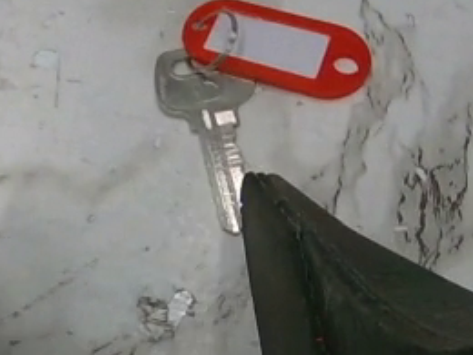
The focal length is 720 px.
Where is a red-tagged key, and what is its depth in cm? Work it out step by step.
Pixel: (255, 42)
Edge pixels: (184, 25), (369, 72)
Apparent span = sqrt((369 - 184)^2 + (72 - 25)^2) = 191 px
Physical span ≈ 4.9 cm
Depth = focal length * physical span / apparent span = 720 * 4.9 / 191 = 18.5 cm
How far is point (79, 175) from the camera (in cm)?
17.6
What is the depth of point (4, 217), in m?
0.173
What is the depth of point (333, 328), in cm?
8.8
